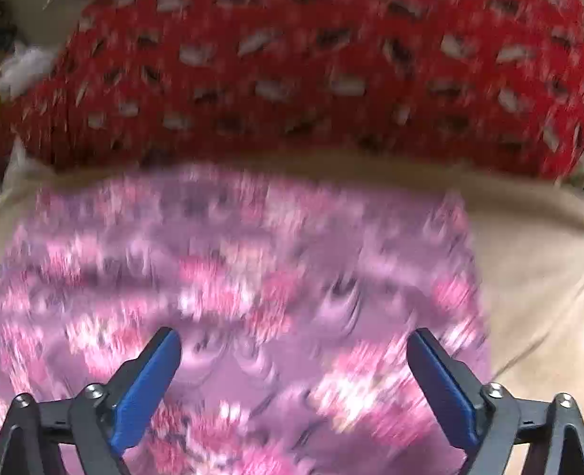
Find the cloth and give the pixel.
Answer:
(238, 301)

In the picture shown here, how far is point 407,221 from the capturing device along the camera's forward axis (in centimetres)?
18.9

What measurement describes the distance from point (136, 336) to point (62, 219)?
16.9cm

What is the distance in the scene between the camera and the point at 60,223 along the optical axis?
21.0cm

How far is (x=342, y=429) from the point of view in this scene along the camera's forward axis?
0.347 ft

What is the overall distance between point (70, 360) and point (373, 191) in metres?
0.234

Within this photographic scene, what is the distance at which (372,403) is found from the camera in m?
0.112

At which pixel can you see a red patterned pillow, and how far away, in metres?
(333, 54), 0.264 metres

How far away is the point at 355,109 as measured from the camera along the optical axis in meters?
0.300

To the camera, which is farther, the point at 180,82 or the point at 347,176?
the point at 180,82

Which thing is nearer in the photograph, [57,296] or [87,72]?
[57,296]

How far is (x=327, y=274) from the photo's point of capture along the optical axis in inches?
6.45

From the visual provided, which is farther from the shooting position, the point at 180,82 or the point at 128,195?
the point at 180,82

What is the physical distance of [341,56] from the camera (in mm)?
264

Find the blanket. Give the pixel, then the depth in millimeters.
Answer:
(397, 285), 156 millimeters

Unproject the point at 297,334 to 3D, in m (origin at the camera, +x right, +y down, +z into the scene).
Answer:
(0.003, 0.048, 0.140)

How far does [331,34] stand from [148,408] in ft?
1.090

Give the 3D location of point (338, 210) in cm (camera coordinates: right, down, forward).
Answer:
(3.2, -1.9, 19.8)

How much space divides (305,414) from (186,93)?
0.360m

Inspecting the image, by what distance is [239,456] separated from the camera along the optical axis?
0.098m
